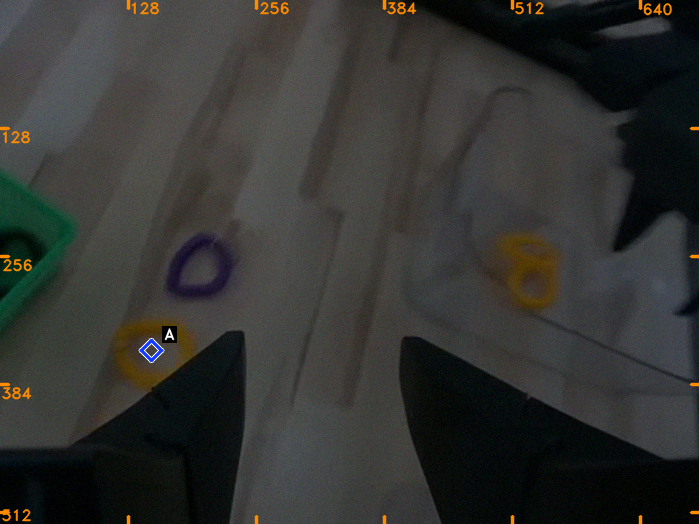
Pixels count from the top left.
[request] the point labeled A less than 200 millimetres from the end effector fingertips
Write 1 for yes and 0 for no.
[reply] 0
